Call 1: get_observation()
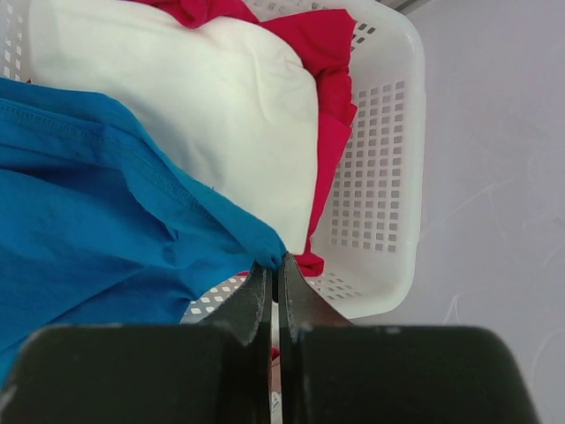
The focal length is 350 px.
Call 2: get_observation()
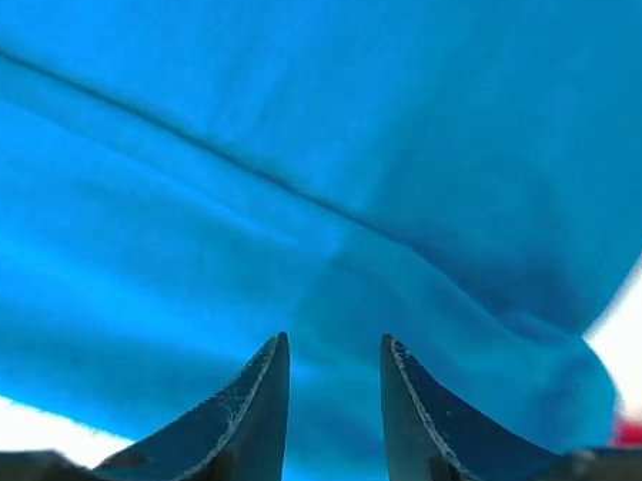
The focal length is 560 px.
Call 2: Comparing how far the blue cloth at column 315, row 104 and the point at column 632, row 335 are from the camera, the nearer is the blue cloth at column 315, row 104.
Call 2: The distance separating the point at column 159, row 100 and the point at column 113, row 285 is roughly 2 inches.
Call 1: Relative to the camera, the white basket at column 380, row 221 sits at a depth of 13 inches.
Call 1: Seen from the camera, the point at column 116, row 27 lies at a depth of 9 inches.
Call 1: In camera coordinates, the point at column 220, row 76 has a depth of 10 inches.
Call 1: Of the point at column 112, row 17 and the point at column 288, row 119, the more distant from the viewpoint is the point at column 288, row 119.
